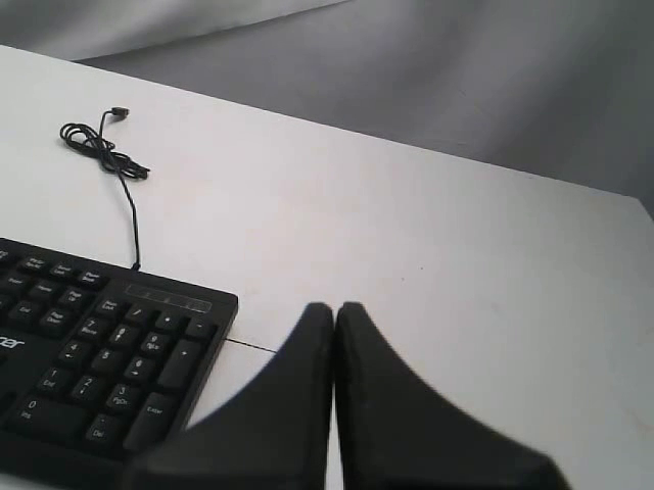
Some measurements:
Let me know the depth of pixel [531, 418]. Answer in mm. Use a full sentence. Seen from the camera, pixel [531, 418] lies at a depth of 342 millimetres.
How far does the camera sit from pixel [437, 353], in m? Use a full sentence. The distance from the camera to pixel [437, 353] is 0.373 metres.
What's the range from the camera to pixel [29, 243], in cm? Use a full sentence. The depth of pixel [29, 243] is 38.6 centimetres.
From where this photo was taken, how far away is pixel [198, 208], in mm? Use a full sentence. From where the picture was taken, pixel [198, 208] is about 465 millimetres away.
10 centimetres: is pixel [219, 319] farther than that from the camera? Yes.
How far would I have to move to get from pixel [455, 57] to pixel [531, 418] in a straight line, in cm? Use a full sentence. The distance of pixel [455, 57] from pixel [531, 418] is about 66.9 centimetres.
